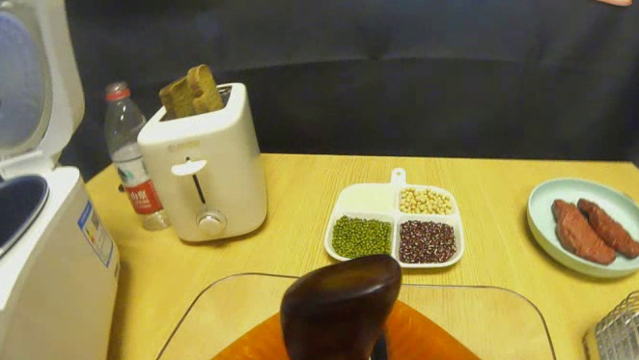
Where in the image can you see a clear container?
[522,326]

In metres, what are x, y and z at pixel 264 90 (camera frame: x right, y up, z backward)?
(-0.106, 0.194, -0.569)

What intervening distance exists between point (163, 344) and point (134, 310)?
2.51 inches

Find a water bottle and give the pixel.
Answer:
(125,151)

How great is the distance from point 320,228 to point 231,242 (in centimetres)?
11.1

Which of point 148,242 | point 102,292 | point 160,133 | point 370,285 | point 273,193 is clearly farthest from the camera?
point 273,193

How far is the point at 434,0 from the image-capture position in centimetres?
43.8

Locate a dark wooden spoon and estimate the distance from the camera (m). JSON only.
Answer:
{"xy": [340, 316], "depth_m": 0.069}

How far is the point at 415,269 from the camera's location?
29.7cm

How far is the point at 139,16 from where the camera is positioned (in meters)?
0.50

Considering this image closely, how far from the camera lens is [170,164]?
284mm

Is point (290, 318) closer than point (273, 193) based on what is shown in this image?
Yes

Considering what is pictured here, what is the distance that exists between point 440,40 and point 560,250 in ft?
1.44

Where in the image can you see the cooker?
[29, 295]

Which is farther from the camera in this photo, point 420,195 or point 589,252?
point 420,195

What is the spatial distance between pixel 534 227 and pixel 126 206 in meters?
0.59

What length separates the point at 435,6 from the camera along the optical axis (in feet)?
1.45

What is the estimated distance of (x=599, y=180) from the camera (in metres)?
0.38

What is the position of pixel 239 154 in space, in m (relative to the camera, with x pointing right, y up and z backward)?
(-0.081, 0.028, -0.308)

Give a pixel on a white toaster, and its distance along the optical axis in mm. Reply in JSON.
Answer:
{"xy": [205, 171], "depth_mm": 297}

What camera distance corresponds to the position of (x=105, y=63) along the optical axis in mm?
566

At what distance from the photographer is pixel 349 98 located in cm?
55.9
